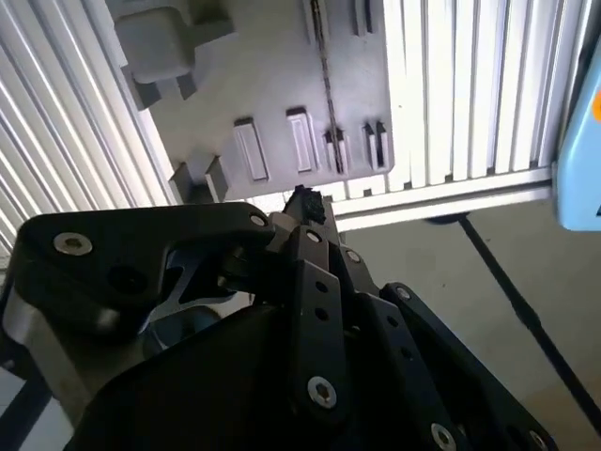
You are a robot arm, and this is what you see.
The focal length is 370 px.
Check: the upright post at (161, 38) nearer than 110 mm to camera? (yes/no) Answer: no
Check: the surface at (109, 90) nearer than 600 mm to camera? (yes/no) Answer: yes
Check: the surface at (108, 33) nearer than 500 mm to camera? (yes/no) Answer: yes
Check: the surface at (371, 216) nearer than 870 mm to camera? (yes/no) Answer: yes
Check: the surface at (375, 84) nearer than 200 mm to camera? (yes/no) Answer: no
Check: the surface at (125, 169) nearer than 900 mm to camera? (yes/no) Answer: yes
